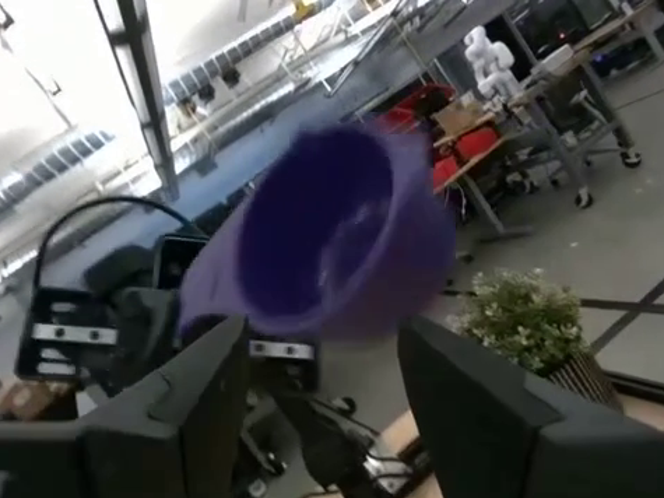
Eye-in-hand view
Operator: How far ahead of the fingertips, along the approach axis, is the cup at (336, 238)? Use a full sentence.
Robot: The remaining forward travel before the fingers are even with the cup at (336, 238) is 46 mm.
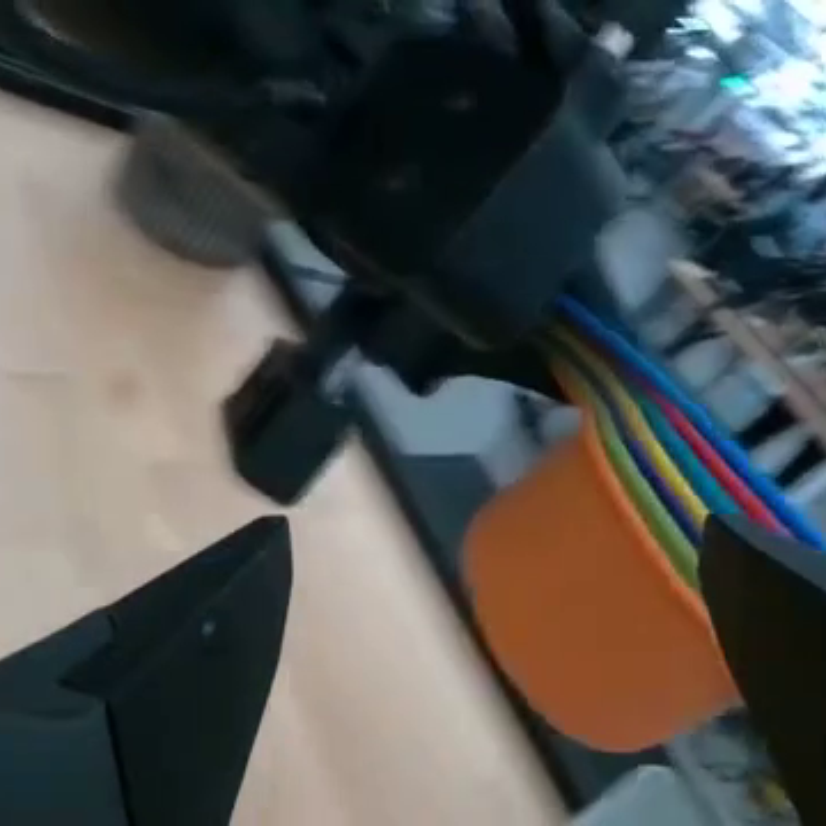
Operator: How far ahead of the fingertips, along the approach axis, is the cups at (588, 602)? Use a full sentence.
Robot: The remaining forward travel before the fingers are even with the cups at (588, 602) is 68 mm.
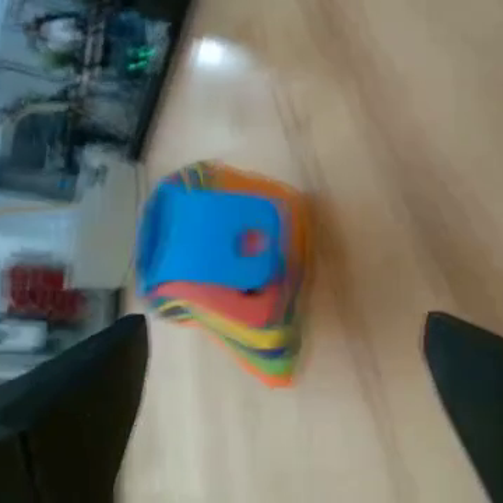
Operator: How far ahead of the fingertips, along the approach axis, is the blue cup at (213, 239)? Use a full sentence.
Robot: The remaining forward travel before the fingers are even with the blue cup at (213, 239) is 77 mm.
